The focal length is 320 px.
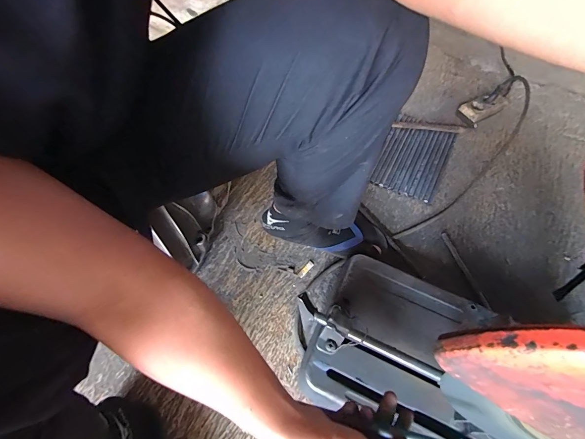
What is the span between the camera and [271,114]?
0.314 metres

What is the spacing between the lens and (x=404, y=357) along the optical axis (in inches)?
18.30

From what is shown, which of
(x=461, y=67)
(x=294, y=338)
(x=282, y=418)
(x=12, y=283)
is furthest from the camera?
(x=461, y=67)

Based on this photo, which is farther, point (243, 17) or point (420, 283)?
point (420, 283)

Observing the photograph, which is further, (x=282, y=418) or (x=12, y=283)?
(x=282, y=418)

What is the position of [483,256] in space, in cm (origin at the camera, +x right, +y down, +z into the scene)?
(41.0, 8.0, 69.1)

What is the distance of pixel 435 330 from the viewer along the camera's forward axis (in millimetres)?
530

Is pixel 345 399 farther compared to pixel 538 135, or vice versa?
pixel 538 135

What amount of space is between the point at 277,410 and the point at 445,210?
63.4cm

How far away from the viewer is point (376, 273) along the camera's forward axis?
0.580 metres

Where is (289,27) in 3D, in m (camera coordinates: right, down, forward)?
(-0.003, -0.168, 0.282)

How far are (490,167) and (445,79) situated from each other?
37.1 centimetres

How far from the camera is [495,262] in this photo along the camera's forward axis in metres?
0.683

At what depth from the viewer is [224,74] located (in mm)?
302

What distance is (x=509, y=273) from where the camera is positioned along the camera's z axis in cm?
66.9

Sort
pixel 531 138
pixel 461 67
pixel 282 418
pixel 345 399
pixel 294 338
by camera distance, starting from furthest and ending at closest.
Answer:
pixel 461 67 → pixel 531 138 → pixel 294 338 → pixel 345 399 → pixel 282 418

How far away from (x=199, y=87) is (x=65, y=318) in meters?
0.235

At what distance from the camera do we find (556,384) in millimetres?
194

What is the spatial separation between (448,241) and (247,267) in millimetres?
441

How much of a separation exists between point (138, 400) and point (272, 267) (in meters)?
0.316

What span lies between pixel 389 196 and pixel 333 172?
16.42 inches

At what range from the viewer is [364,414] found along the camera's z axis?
349mm

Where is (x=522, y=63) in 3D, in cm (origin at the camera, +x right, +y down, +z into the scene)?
(77.6, -52.5, 110.5)
